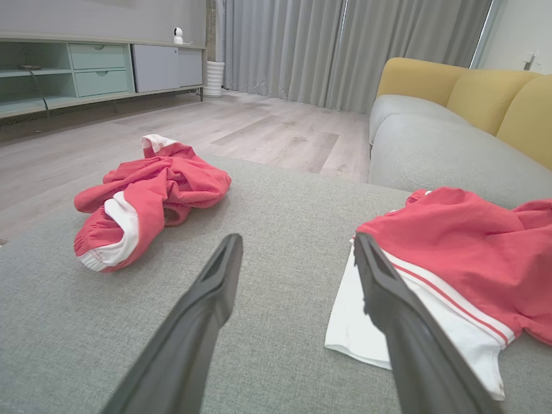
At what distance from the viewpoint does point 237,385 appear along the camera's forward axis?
0.187 meters

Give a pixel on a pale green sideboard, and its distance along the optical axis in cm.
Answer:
[72, 69], 165.8 cm

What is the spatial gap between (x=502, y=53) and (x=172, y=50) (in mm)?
2737

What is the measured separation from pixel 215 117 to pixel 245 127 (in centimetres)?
35.4

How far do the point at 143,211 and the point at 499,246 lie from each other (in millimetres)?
338

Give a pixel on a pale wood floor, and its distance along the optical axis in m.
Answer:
[273, 133], 2.179 m

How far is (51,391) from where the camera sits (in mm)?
186

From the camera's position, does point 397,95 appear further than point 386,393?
Yes

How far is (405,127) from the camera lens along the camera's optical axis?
1.145 m

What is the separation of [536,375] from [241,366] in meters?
0.225

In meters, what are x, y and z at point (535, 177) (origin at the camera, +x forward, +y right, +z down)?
(0.685, 0.691, -0.080)

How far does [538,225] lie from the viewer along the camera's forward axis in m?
0.252

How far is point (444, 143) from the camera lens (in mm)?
892

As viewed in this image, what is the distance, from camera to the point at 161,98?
291.7 centimetres

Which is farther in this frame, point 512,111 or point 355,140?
point 355,140

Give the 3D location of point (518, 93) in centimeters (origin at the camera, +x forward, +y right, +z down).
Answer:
(129.7, 120.8, -57.1)

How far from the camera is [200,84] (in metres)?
2.859

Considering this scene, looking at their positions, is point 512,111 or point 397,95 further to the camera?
point 397,95

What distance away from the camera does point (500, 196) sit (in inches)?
23.59
